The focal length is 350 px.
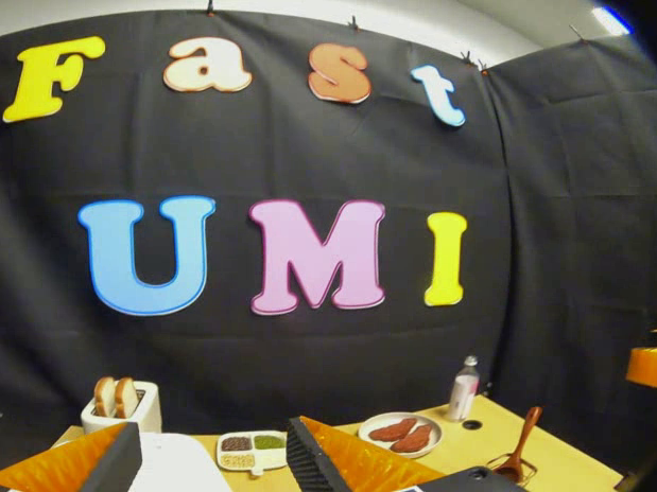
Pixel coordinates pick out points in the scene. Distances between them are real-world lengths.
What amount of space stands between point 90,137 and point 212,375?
76.3 cm

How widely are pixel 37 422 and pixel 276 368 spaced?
67.4 cm

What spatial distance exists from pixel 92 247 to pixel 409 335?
86.1 centimetres

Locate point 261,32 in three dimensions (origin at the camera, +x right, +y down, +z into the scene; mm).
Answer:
(-129, -756, 853)

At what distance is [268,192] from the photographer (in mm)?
826

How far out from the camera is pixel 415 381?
897mm

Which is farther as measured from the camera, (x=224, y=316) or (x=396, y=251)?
(x=396, y=251)

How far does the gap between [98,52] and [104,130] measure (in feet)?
1.098

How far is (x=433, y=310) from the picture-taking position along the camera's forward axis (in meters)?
0.935

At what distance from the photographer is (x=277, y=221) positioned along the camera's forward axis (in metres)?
0.827

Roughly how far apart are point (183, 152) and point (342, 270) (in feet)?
1.717

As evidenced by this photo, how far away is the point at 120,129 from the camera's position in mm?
695

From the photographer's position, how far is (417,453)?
1.947ft

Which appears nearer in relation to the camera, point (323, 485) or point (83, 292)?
point (323, 485)

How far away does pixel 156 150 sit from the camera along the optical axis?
73.3 cm

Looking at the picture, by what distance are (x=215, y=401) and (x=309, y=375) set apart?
24.9 centimetres

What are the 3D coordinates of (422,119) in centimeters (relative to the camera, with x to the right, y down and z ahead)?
(33.3, -44.6, 99.5)

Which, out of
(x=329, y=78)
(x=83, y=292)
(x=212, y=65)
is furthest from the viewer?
(x=329, y=78)

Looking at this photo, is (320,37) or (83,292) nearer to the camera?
(83,292)

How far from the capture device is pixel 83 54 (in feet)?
2.169

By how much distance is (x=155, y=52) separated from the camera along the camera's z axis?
0.739m

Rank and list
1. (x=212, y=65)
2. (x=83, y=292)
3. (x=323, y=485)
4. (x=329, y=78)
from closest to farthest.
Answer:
(x=323, y=485) → (x=83, y=292) → (x=212, y=65) → (x=329, y=78)

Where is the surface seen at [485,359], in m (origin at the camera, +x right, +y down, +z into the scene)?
(0.574, 0.403, 1.019)
